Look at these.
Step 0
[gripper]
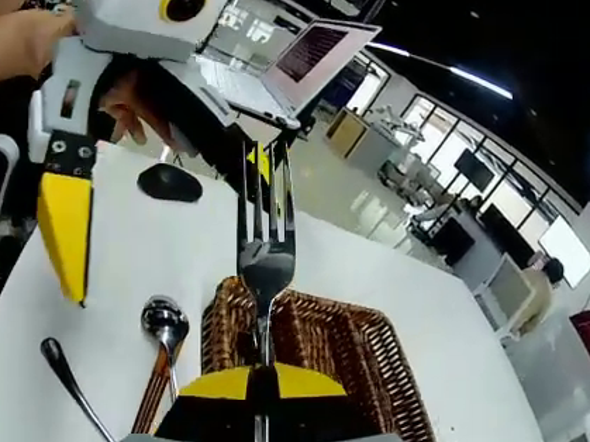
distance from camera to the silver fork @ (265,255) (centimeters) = 12.9
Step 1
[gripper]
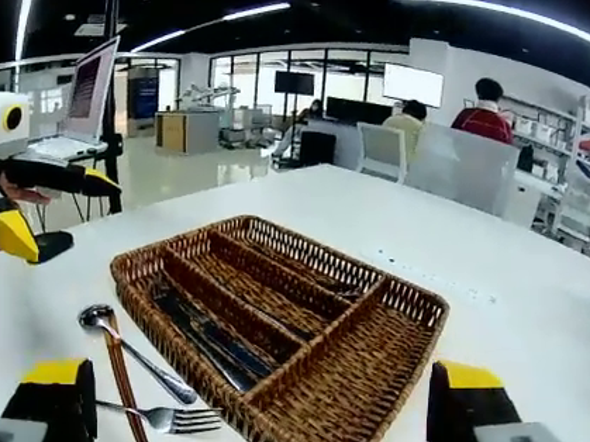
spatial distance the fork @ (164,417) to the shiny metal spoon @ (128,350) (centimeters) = 9.3
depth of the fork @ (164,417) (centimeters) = 19.5
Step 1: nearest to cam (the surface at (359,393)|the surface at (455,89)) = surface at (359,393)
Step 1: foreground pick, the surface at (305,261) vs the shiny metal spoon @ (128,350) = shiny metal spoon @ (128,350)
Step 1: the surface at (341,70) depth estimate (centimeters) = 507.0
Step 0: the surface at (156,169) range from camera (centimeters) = 39.6
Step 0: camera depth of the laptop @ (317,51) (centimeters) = 55.3
